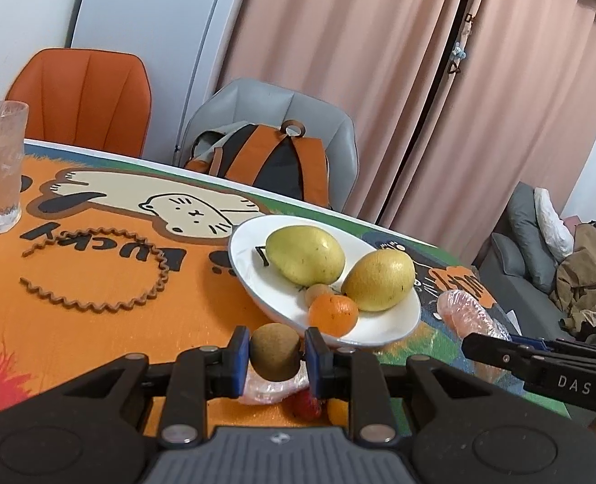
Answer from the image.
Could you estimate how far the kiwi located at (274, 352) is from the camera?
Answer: 13.1 cm
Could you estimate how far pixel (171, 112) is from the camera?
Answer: 101.0 cm
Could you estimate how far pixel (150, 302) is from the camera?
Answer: 26.5 cm
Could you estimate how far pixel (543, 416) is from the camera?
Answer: 5.2 cm
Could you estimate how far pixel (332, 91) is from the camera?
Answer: 147.6 cm
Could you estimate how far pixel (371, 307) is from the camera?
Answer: 33.5 cm
